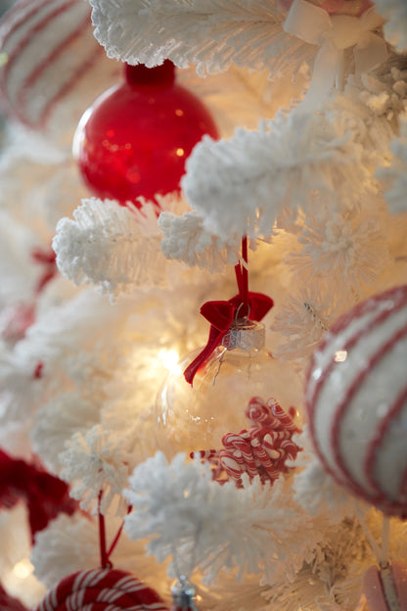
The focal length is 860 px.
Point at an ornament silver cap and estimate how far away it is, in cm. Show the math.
Pixel: (245, 335)
Endpoints: (222, 340), (265, 332)
Apparent size = sqrt((265 - 222)^2 + (340 - 332)^2) = 44 px
Actual size: about 2.2 cm
Distance from the camera = focal length * actual size / apparent size = 860 * 2.2 / 44 = 43.0 cm
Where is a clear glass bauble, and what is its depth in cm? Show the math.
Pixel: (222, 392)
Endpoints: (156, 439), (275, 358)
Apparent size = sqrt((275 - 156)^2 + (439 - 358)^2) = 144 px
Actual size: about 7.3 cm
Distance from the camera = focal length * actual size / apparent size = 860 * 7.3 / 144 = 43.6 cm
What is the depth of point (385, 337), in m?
0.329
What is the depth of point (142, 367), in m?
0.536
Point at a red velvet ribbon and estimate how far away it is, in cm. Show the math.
Pixel: (225, 322)
Endpoints: (184, 376), (256, 293)
Apparent size = sqrt((256 - 184)^2 + (376 - 293)^2) = 110 px
Actual size: about 5.6 cm
Distance from the camera = focal length * actual size / apparent size = 860 * 5.6 / 110 = 43.8 cm
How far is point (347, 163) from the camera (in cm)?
35.9
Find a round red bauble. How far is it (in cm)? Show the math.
Pixel: (140, 135)
Endpoints: (91, 190), (183, 87)
Apparent size = sqrt((183 - 91)^2 + (190 - 87)^2) = 138 px
Actual size: about 8.4 cm
Distance from the camera = focal length * actual size / apparent size = 860 * 8.4 / 138 = 52.3 cm
